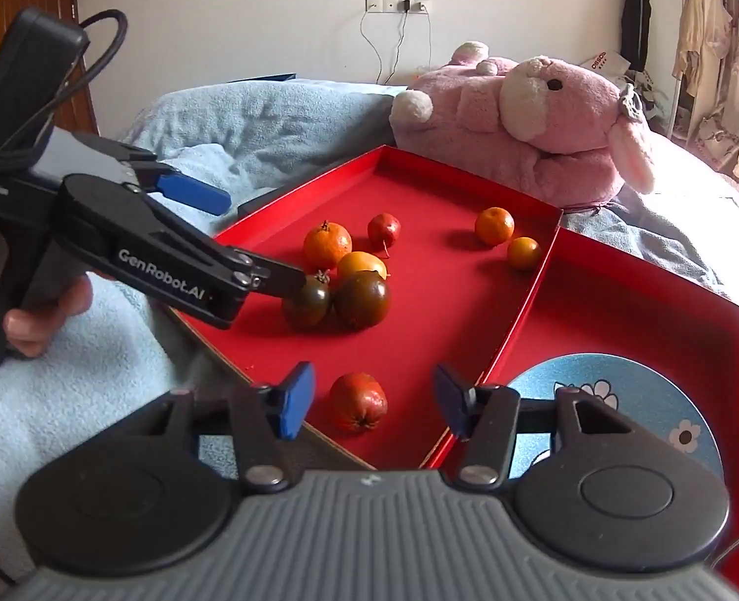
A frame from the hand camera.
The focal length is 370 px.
[request] For the log: distance between the red apple-like fruit at (358,402) and the blue cartoon plate at (627,386), in cm? Tell me briefly.
[reply] Straight line: 20.7 cm.
[request] How far is the blue cartoon plate at (627,386) from me, looking through this camera, in cm? Tell me briefly.
[reply] I'd estimate 22.6 cm.
[request] Distance, point (127,398) to point (94,87), in cm? Tell me briefly.
[reply] My estimate is 271.4 cm.
[request] Q: distance between point (492,147) and point (239,255), in cm? Tell me briefly.
[reply] Straight line: 40.6 cm.
[request] What's the camera's distance to the red apple-like fruit at (358,402), in cm? Tell me briefly.
[reply] Somewhere near 19.9 cm.
[request] Which is farther from the spot the photo was taken from, point (94,87) or point (239,255)? Tell me briefly.
[reply] Point (94,87) is more distant.
[request] Please verify whether the lens is less than 9 cm from point (127,398). (yes/no)
[reply] No.
